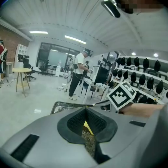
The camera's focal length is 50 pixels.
What's the spatial distance between the spot at pixel (108, 66) and the spot at pixel (73, 39)?
A: 4.68 m B: 9.50 m
A: 4.68 m
From where this photo was taken, how far away is the spot at pixel (57, 67)?
A: 0.78 m B: 7.09 m C: 3.39 m D: 1.63 m
C: 3.39 m
What is the distance between the camera and the spot at pixel (73, 39)?
A: 1.67 m B: 2.66 m
B: 2.66 m
Camera-to-spot at pixel (108, 66) range?
A: 10.27 m B: 2.86 m C: 5.42 m D: 1.51 m
C: 5.42 m
How far is the spot at pixel (120, 105) from where the picture was taken?
A: 0.13 m B: 0.06 m C: 0.09 m D: 0.04 m
A: 0.13 m
Estimate how far from the lens the spot at pixel (55, 71) is.
A: 3.74 m B: 1.70 m C: 0.78 m D: 0.35 m
A: 3.74 m
